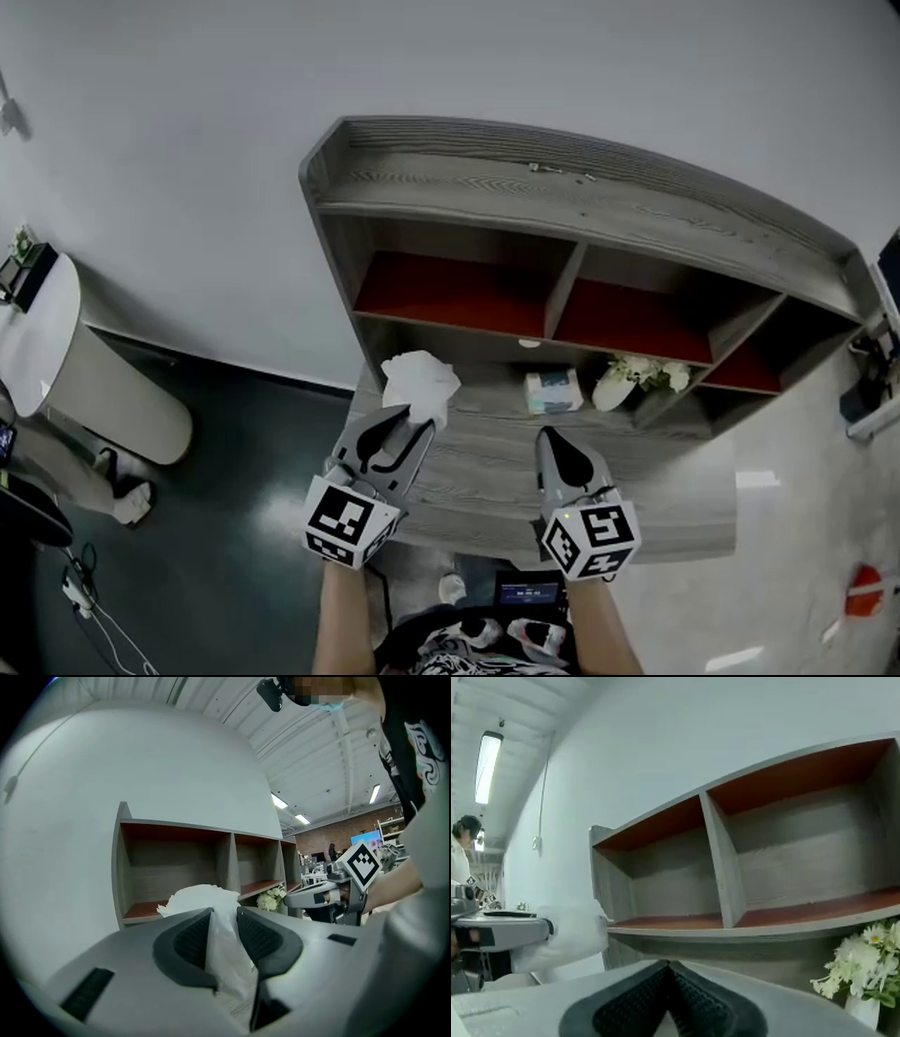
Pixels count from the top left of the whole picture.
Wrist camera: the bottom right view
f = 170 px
Tell me the distance from the viewpoint to the spot at pixel (710, 864).
Options: 0.780 m | 0.373 m | 1.631 m | 0.179 m
Answer: 0.373 m
How far away from the viewer does the spot at pixel (688, 977) sit?
Options: 0.077 m | 0.140 m
Answer: 0.077 m
In this image, is the spot at pixel (767, 979) over 0.1 m away from the camera?
Options: No | Yes
Answer: Yes
